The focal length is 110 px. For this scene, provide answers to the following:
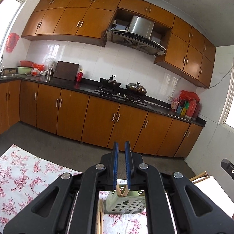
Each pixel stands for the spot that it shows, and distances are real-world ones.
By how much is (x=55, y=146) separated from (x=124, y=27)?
2129 millimetres

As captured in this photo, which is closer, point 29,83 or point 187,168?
point 29,83

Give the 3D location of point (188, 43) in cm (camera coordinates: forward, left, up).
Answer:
(123.6, -116.0, 121.6)

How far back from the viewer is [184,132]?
5.032 ft

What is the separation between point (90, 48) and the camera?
5.121 feet

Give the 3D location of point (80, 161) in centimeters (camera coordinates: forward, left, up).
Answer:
(119.9, 43.8, -53.0)

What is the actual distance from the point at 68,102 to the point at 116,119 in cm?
64.0

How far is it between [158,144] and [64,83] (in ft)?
5.24

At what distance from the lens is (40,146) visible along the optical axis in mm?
1126

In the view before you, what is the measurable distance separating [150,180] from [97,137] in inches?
57.24

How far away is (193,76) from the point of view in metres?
1.44

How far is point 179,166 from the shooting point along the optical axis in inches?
61.77

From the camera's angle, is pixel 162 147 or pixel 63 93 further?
pixel 162 147

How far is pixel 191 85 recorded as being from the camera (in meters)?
1.85

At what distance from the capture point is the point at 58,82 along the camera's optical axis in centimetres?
132.0

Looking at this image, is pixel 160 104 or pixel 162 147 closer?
pixel 162 147

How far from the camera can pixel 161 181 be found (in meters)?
0.06
